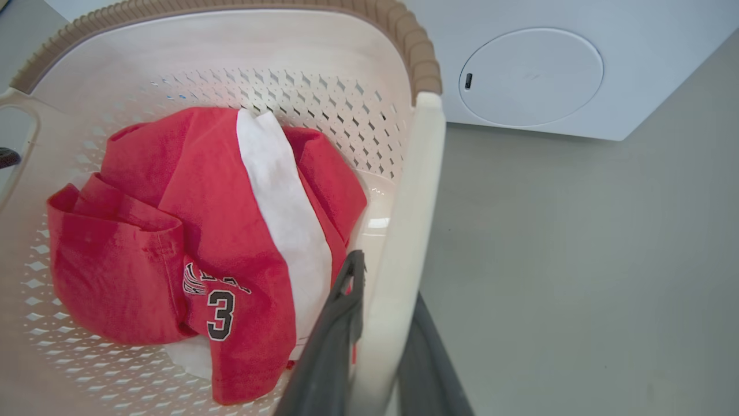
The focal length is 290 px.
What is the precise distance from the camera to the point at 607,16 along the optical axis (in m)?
0.117

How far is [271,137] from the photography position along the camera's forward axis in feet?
0.583

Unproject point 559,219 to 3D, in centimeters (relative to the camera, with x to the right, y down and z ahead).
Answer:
(14.4, 0.9, 21.1)

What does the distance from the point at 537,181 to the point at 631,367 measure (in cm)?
13.9

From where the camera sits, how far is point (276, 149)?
0.580ft

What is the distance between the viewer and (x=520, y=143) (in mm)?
230

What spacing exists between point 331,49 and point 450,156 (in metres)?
0.136

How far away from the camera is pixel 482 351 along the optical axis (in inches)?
7.98

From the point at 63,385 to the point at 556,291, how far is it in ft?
1.113

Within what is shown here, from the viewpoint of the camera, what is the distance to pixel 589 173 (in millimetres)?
211

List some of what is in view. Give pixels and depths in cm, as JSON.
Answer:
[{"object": "white washing machine", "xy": [583, 41], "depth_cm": 13.2}, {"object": "round service cover", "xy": [532, 78], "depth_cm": 16.5}]

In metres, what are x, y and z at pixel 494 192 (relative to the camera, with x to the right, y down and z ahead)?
(0.101, -0.013, 0.226)

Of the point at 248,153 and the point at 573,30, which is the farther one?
the point at 248,153

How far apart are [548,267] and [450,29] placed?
0.573 feet

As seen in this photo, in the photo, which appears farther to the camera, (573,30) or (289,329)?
(289,329)

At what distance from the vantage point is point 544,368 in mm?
190

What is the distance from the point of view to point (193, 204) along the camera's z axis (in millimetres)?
183
